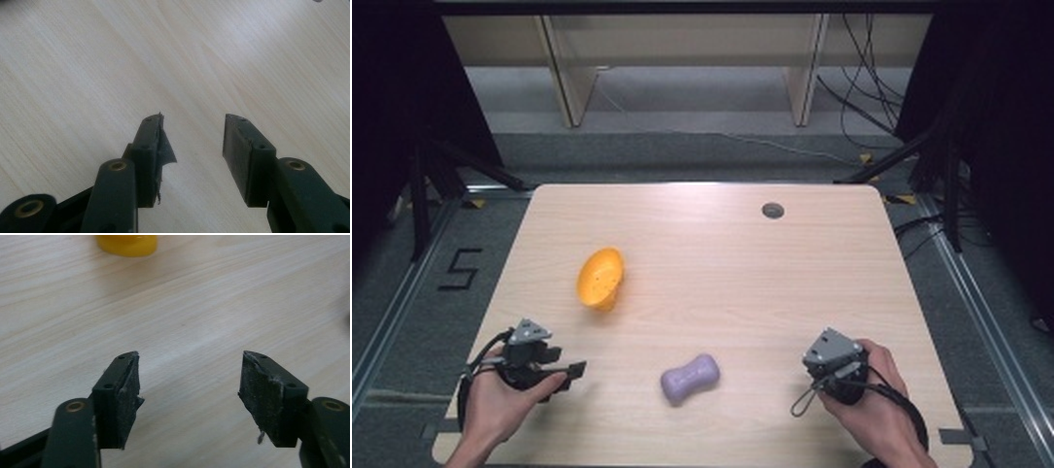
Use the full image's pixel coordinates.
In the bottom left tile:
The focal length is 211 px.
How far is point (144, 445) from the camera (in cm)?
11.8
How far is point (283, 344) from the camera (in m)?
0.153
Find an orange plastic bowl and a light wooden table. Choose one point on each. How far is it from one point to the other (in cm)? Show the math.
Orange plastic bowl: at (125, 244), depth ≈ 16.0 cm
Light wooden table: at (66, 308), depth ≈ 14.7 cm
Gap across the image ≈ 6.4 cm
Depth gap = 16.0 − 14.7 = 1.3 cm
Straight-line distance = √(gap across the image² + depth gap²) = √(6.4² + 1.3²) = 6.5 cm
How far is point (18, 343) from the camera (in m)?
0.133
